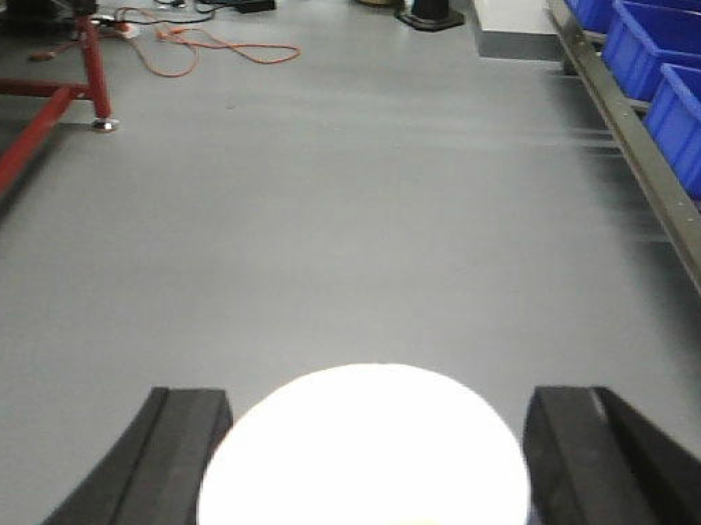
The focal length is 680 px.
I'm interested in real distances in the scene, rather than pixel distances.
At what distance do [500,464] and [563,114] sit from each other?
8.422 ft

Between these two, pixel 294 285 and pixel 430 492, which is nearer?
pixel 430 492

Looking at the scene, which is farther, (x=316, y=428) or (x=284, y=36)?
(x=284, y=36)

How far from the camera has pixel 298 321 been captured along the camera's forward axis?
166.7cm

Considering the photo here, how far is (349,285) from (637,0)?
133.7 centimetres

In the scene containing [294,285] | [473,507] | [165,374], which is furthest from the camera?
[294,285]

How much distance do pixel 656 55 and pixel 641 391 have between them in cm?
87.3

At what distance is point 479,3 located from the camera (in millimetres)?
2868

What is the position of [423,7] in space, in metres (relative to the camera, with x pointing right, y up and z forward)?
(0.324, 1.136, 3.007)

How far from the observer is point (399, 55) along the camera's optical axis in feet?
9.179

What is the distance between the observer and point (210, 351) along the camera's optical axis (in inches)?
62.41

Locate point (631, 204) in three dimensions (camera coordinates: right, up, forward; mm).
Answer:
(872, 179, 2082)

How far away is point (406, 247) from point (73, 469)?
3.205ft

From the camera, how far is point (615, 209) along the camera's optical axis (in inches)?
81.14

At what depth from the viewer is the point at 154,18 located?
9.578 ft

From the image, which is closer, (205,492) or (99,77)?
(205,492)

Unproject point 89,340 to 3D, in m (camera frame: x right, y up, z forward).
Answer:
(-0.597, -0.179, 1.599)

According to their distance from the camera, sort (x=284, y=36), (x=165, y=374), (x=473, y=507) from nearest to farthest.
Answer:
(x=473, y=507), (x=165, y=374), (x=284, y=36)

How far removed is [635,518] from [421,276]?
5.626 ft

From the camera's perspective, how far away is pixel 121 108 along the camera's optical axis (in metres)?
2.372

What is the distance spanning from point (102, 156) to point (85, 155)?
5.1 centimetres

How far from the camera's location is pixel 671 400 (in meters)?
1.529

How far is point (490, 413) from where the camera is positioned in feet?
0.381
